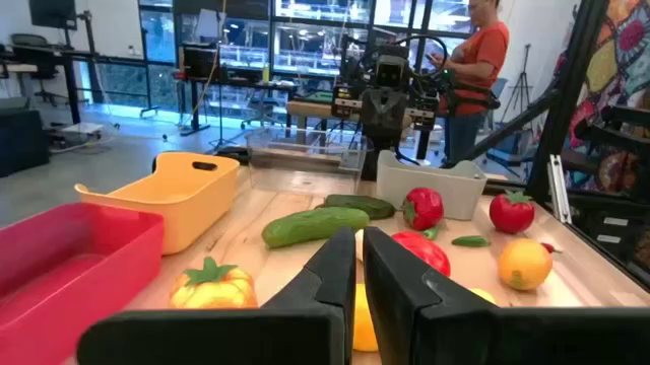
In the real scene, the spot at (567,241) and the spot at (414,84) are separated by 37 centimeters, point to point.
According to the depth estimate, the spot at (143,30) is 413 centimeters from the camera.
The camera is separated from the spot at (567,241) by 54 centimeters.
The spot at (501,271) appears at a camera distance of 41 centimeters.
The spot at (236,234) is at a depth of 47 centimeters.
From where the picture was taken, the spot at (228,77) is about 391 centimeters away.
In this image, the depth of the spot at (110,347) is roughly 4 centimeters.
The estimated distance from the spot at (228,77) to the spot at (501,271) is 402 centimeters.
